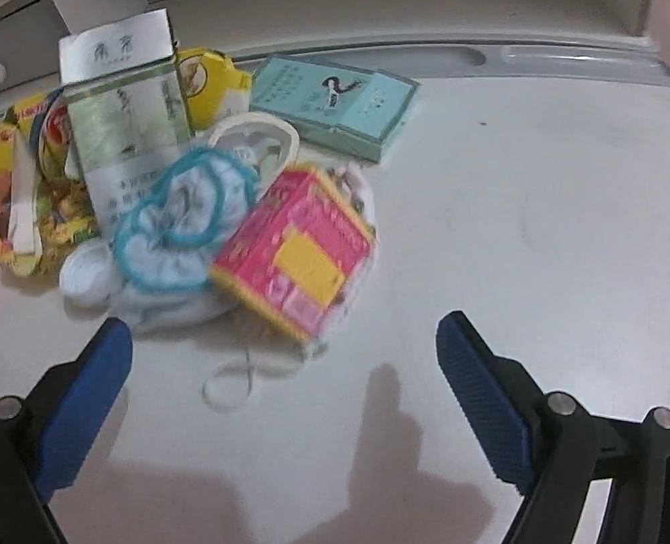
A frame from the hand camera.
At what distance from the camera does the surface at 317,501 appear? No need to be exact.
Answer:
13 cm.
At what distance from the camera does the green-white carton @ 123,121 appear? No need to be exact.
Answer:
16 cm.
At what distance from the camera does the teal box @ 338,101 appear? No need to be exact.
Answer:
21 cm.
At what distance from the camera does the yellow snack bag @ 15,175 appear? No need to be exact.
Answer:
17 cm.
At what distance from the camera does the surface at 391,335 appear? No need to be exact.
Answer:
16 cm.
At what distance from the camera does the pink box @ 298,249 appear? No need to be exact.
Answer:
14 cm.
